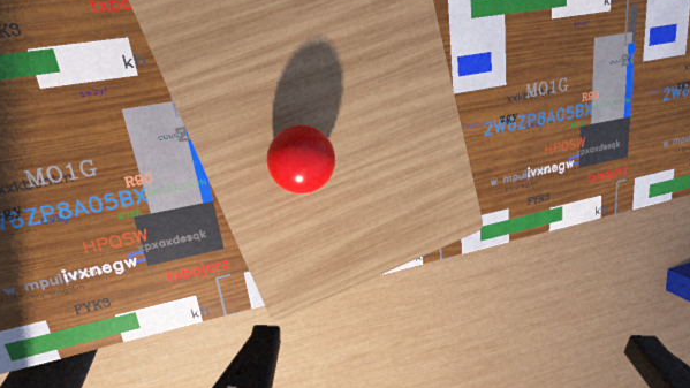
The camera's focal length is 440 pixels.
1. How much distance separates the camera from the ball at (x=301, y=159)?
396 mm, roughly.
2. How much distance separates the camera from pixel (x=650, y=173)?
604 mm, roughly.
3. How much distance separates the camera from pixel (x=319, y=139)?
408 mm, roughly.
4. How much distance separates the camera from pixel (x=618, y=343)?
1942 mm, roughly.
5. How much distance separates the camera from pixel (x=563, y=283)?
1762 mm, roughly.
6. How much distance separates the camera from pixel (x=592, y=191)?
584 mm, roughly.
